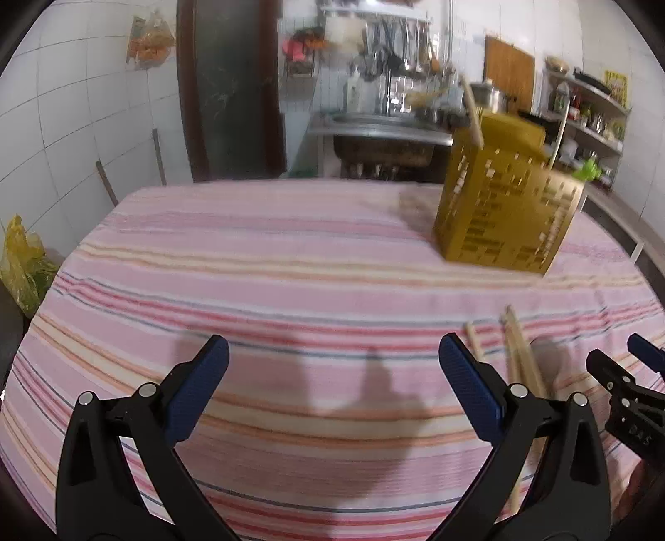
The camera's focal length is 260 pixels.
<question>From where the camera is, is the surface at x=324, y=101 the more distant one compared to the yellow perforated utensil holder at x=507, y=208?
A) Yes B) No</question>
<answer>A</answer>
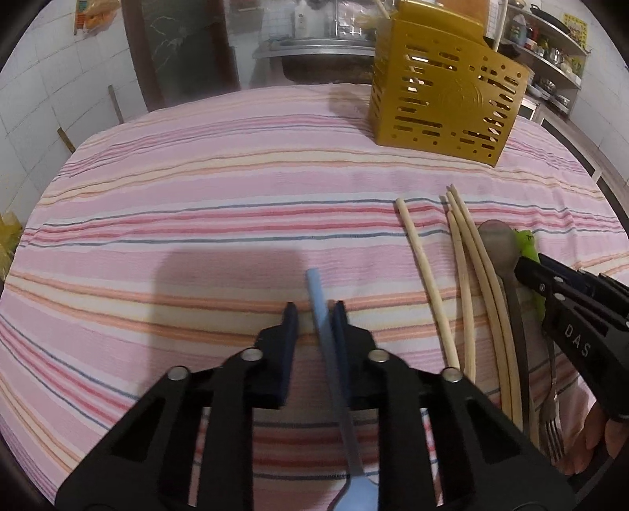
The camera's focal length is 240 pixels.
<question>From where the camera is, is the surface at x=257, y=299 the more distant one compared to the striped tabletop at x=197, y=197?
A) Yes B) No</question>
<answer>B</answer>
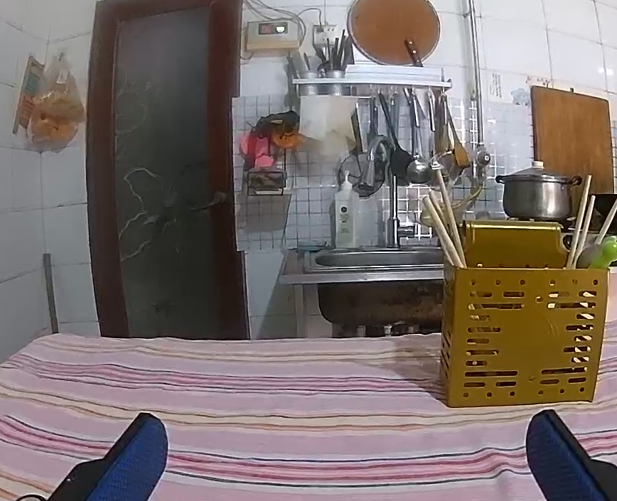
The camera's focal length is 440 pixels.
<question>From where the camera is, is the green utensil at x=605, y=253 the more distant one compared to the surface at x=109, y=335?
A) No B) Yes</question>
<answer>A</answer>
